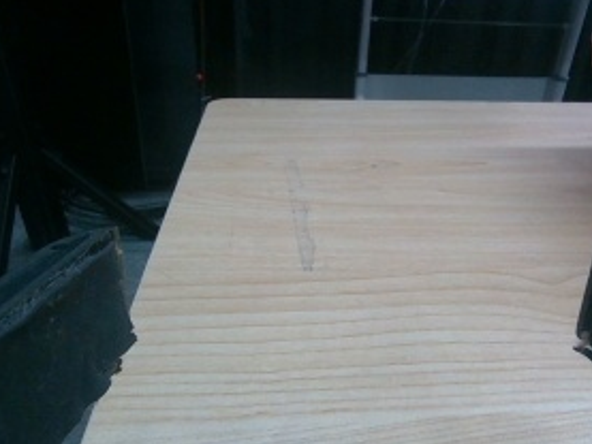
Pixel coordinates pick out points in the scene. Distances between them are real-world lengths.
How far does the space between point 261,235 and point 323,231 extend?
3.6cm

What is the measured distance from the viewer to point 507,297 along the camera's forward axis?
0.218 metres

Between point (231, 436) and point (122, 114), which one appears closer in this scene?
point (231, 436)

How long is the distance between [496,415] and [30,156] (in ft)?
2.817

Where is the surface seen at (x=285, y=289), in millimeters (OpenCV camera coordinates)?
(-5, 32, 223)

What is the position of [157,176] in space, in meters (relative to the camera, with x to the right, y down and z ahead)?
(-0.402, -0.133, 1.364)

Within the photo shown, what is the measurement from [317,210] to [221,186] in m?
0.070

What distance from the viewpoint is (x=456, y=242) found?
0.854 ft

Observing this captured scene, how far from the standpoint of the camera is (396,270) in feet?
0.775

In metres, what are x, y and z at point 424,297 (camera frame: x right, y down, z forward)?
(0.061, 0.036, 0.218)

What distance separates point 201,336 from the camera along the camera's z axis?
0.196m

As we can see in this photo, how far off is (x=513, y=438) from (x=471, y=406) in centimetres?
1.7

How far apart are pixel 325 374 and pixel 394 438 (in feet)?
0.116

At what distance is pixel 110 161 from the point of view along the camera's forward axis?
1.316m

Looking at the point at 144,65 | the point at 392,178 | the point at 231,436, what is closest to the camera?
the point at 231,436

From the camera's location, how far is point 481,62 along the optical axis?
1.368 m

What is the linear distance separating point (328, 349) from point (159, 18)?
3.845 feet

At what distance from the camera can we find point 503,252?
25.0 centimetres

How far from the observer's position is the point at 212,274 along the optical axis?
0.232 metres

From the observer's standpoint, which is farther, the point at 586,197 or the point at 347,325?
the point at 586,197

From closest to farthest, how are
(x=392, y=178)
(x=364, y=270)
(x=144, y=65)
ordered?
1. (x=364, y=270)
2. (x=392, y=178)
3. (x=144, y=65)

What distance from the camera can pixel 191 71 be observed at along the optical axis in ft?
4.019
